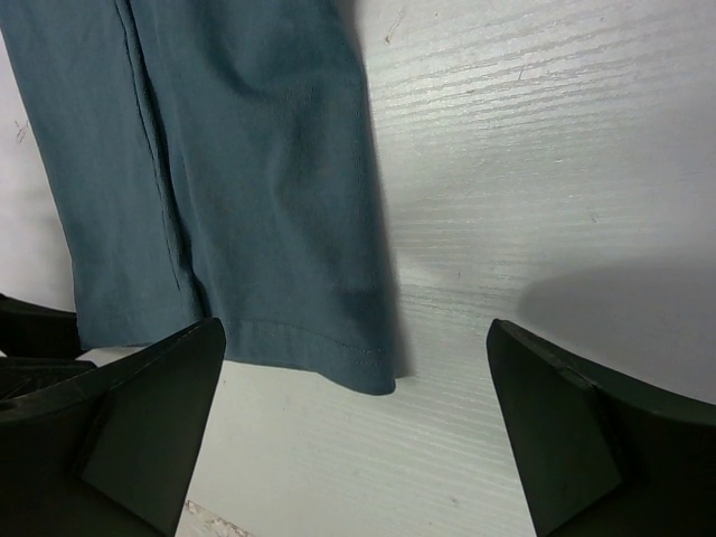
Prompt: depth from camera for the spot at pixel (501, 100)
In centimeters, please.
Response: About 14.1 centimeters.

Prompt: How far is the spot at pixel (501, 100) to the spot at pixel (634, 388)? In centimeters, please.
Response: About 9.7 centimeters.

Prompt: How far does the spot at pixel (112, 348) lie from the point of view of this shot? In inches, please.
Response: About 13.3 inches.

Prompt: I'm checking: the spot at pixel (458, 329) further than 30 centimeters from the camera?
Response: No.

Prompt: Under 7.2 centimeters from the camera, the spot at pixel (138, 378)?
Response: No.

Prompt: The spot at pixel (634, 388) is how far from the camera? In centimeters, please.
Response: About 8.4 centimeters.

